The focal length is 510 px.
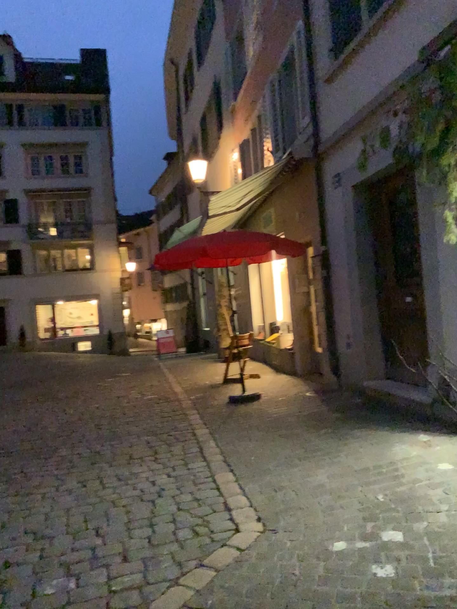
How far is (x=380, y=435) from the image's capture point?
162 inches

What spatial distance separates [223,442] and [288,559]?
203cm

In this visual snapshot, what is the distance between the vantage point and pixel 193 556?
8.59ft

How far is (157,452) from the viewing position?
4.44 m

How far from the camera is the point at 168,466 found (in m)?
4.05

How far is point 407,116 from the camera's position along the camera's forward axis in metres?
3.83

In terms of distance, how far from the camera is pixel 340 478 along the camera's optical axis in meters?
3.38

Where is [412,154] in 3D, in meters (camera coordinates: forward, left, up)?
(3.78, -1.38, 1.07)

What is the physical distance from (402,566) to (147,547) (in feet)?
4.34

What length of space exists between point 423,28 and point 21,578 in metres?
4.71

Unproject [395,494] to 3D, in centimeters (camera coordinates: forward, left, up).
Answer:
(302, -100, -118)

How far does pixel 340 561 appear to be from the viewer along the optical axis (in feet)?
7.87

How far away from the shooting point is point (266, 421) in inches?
197

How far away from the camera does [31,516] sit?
10.8 feet

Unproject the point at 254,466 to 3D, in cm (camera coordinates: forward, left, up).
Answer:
(382, -21, -127)
